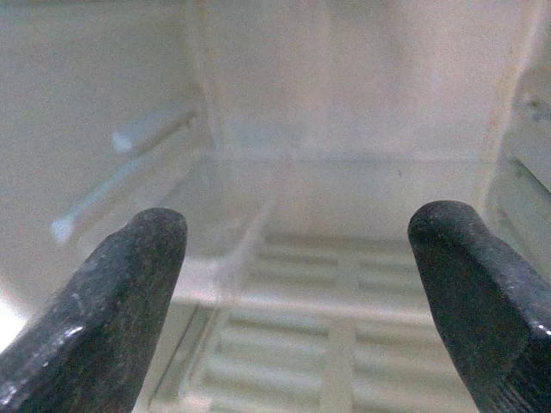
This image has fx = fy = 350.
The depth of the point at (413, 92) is 14.1 in.
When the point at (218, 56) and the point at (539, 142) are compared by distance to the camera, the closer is the point at (539, 142).
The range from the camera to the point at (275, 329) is 15.1 in.
